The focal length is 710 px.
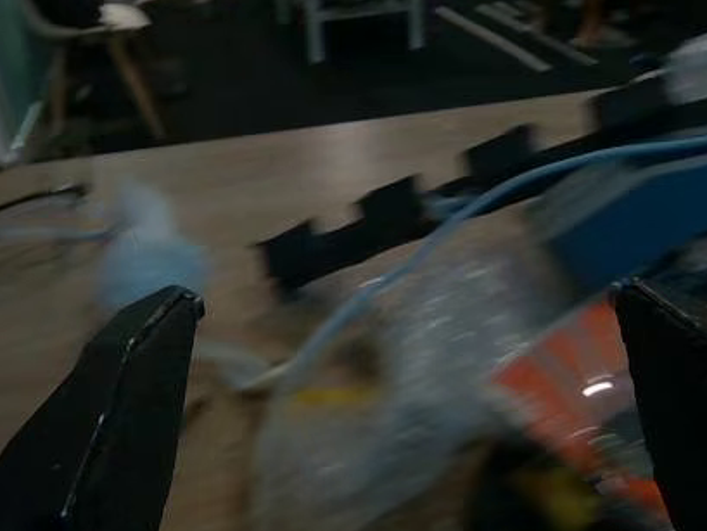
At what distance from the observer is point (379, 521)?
0.232 m

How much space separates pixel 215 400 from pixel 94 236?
0.580 ft

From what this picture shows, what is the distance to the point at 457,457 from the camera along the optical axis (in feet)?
0.762

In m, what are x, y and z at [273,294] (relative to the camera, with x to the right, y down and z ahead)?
(-0.039, 0.014, 0.357)

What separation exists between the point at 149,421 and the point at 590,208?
202 mm

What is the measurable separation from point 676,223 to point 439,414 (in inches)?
4.13

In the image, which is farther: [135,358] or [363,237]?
[363,237]

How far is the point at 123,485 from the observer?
7.9 centimetres

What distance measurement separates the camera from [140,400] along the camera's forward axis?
0.086 metres

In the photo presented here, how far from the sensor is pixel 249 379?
297 mm

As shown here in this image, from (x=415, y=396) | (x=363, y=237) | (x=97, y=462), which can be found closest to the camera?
(x=97, y=462)

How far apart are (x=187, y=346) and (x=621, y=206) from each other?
186 mm

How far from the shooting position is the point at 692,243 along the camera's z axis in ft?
0.804

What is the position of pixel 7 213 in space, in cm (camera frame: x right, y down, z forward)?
(-21.7, -3.3, 44.6)

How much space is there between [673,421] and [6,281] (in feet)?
1.240

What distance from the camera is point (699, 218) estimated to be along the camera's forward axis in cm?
24.2

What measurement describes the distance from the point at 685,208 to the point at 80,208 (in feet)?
1.156

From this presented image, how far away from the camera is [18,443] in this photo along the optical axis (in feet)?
0.246

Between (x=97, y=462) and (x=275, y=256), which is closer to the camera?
(x=97, y=462)

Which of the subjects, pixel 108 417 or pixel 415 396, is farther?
pixel 415 396

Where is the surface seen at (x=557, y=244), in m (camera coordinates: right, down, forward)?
(0.074, -0.008, 0.259)

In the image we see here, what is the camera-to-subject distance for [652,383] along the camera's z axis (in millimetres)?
96

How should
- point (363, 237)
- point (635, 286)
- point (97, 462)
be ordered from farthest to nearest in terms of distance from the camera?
point (363, 237), point (635, 286), point (97, 462)
